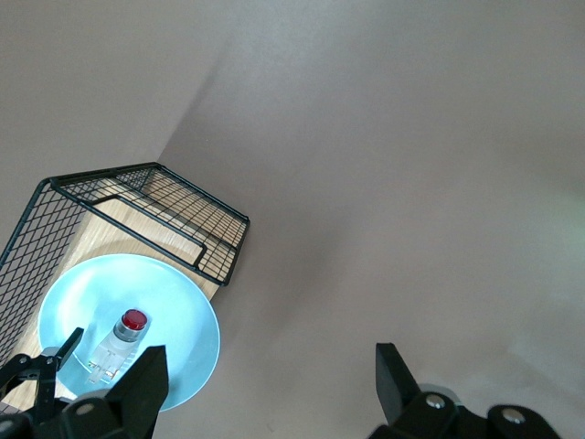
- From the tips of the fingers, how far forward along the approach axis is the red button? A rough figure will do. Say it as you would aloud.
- Nineteen centimetres
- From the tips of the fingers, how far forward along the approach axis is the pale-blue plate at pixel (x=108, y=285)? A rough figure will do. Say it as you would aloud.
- Twenty centimetres
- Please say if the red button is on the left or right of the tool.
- Left
